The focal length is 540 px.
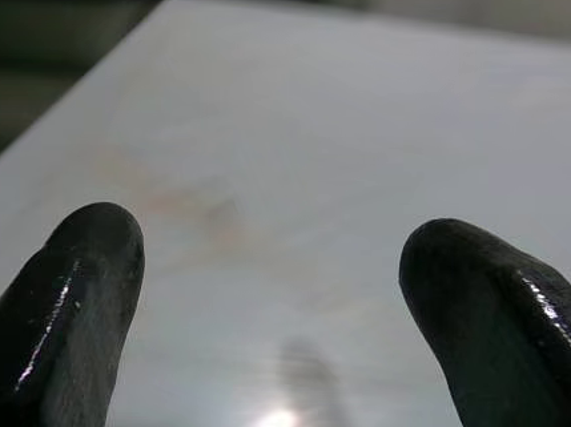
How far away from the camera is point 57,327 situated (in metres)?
0.063

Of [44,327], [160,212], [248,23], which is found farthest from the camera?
[248,23]

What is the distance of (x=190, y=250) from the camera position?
9.47 inches

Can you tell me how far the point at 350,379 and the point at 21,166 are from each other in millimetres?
204

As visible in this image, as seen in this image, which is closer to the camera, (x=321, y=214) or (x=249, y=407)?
(x=249, y=407)

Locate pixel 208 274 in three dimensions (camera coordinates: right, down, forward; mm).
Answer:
(-33, 26, 228)

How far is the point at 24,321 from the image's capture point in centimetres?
6.3

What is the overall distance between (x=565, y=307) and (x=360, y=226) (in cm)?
20.8

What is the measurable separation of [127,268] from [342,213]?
0.684 feet

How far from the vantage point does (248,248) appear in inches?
9.82

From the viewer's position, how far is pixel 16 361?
5.9 cm

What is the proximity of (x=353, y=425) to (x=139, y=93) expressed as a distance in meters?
0.314

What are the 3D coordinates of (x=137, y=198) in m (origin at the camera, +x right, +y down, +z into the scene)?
(-0.075, -0.007, 0.270)

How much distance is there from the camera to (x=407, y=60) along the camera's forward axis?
0.691 m

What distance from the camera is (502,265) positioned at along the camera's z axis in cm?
8.0

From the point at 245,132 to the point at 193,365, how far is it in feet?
0.704

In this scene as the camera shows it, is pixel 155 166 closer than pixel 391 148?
Yes

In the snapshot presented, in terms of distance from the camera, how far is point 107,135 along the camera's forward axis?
33.3 cm

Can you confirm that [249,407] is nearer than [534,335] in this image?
No

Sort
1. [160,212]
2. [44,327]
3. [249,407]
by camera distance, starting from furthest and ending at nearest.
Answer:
[160,212] → [249,407] → [44,327]

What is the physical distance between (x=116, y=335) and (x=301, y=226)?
0.190 metres

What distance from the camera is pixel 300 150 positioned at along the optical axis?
1.160 feet

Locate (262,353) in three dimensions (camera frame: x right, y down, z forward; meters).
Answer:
(-0.008, 0.050, 0.195)
